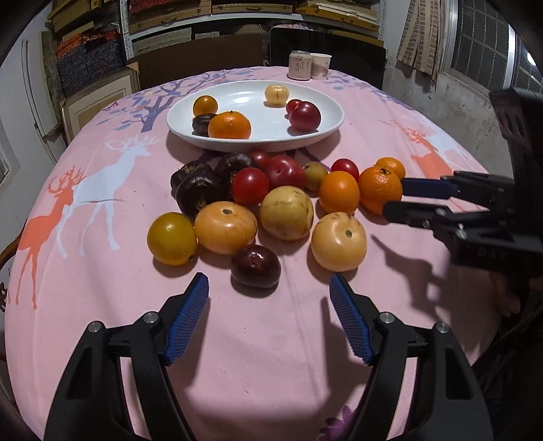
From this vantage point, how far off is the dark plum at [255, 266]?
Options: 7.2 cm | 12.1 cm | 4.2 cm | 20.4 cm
12.1 cm
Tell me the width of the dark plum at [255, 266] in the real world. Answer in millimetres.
31 mm.
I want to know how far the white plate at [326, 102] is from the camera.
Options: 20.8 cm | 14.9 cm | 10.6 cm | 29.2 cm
29.2 cm
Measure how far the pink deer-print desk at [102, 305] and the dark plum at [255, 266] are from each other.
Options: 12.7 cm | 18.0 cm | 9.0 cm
12.7 cm
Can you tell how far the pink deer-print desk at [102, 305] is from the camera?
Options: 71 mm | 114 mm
114 mm
